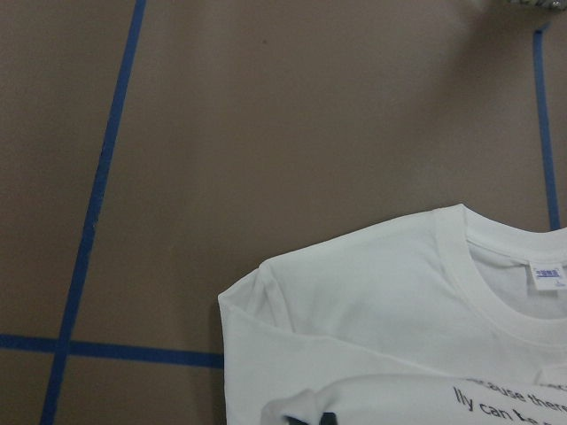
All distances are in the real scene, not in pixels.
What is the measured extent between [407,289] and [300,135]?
0.161 meters

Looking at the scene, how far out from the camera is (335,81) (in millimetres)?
389

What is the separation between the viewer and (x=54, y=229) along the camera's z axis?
33.1 centimetres

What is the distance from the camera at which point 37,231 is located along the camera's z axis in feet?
1.080

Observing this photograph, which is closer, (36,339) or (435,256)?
(36,339)

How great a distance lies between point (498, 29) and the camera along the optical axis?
42.1cm

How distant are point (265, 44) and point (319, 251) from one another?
0.673 feet

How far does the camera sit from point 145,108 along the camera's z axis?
366 mm

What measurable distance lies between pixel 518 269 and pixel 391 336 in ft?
0.420

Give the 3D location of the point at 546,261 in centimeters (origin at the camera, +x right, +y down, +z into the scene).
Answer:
(22.6, 4.0, 35.5)

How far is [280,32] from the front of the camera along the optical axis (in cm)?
39.8

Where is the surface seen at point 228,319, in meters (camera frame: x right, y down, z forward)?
(-0.043, 0.080, 0.315)

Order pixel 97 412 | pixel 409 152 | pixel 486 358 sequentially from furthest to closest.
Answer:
pixel 409 152
pixel 486 358
pixel 97 412

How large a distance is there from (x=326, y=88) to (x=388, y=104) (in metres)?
0.060

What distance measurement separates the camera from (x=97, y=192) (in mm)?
342

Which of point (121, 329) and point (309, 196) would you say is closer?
point (121, 329)

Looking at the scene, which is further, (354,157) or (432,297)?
(354,157)

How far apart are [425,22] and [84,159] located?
0.352m

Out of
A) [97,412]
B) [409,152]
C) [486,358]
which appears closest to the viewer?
[97,412]

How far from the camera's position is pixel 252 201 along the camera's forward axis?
0.350 m

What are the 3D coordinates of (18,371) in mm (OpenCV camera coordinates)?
(-195, 115, 300)

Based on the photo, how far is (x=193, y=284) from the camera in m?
0.328

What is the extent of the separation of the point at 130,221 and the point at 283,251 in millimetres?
127
